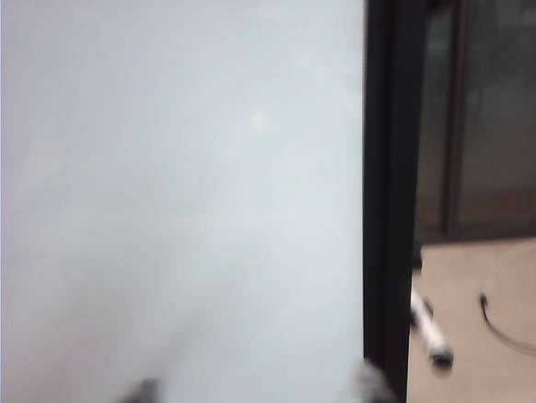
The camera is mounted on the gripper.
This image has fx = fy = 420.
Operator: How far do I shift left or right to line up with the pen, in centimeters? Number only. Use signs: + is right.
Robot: +10.8
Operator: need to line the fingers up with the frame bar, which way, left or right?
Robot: right
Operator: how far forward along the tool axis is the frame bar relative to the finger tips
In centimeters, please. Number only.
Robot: 20.7
